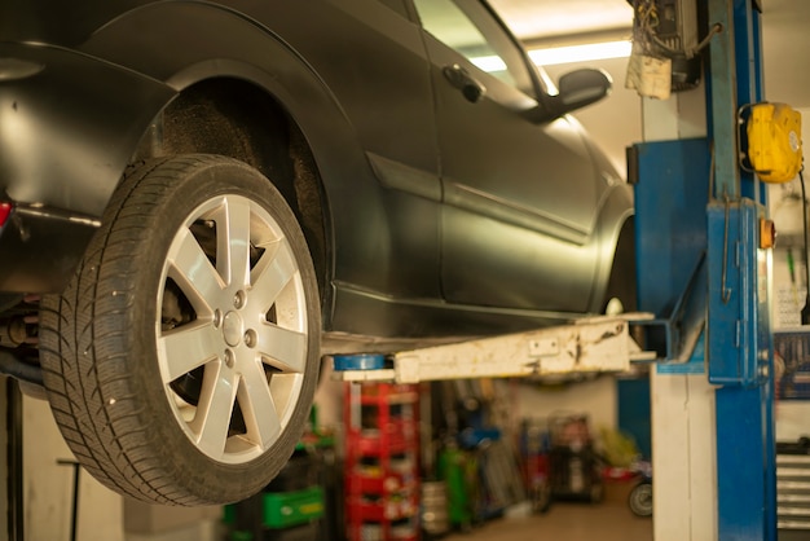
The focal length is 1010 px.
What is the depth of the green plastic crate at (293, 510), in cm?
650.8
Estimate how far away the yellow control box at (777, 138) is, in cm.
245.7
